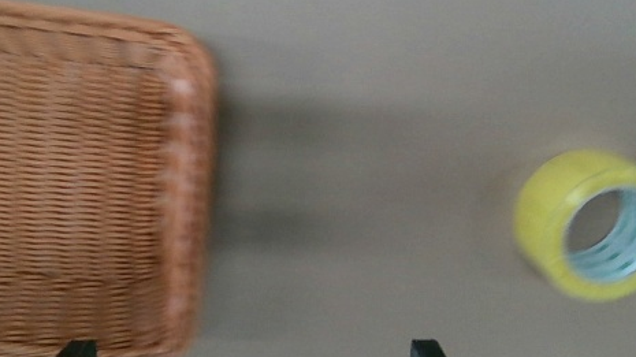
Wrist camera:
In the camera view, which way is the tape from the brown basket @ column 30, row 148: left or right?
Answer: right
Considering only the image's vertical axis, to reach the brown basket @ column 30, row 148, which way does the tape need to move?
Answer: up
